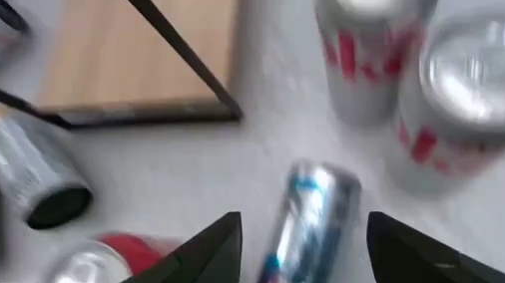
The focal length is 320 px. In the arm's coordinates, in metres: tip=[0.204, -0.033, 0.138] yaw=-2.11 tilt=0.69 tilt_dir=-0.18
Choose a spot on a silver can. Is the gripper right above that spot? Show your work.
Silver can: at (481, 87)
Spot straight below the gripper: (340, 248)
Error right in the image ≈ 0.070 m
Error up in the image ≈ 0.060 m
Image right, in the arm's axes = (cos(yaw), sin(yaw)) = (cos(-2.11), sin(-2.11)) = (-0.513, -0.858)
Image up, in the arm's axes = (-sin(yaw), cos(yaw)) = (0.858, -0.513)
Move = error right * image right + error up * image up = 0.070 * (-0.513, -0.858) + 0.060 * (0.858, -0.513) = (0.016, -0.091) m
Target = tip + move = (0.204, -0.033) + (0.016, -0.091) = (0.220, -0.124) m
Distance to move = sqrt(0.016^2 + (-0.091)^2) = 0.092 m
Lined up (within 0.02 m)? 0.092 >= 0.02, so no
